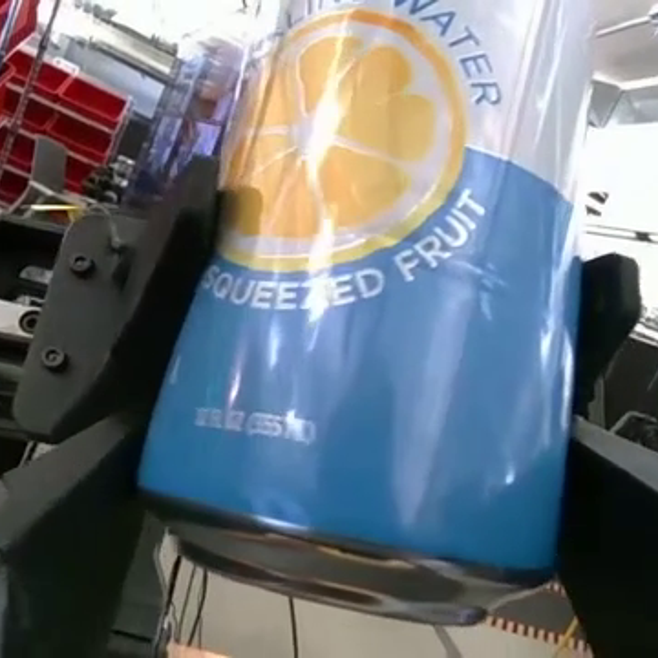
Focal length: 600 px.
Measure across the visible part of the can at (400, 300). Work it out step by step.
True span ≈ 5.7 cm
Opposite edges: (204, 279), (577, 319)
Span in pixels = √((577 − 204)² + (319 − 279)²) = 375 px
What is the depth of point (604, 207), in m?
4.432
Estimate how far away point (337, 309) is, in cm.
8.1
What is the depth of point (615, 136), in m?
4.377
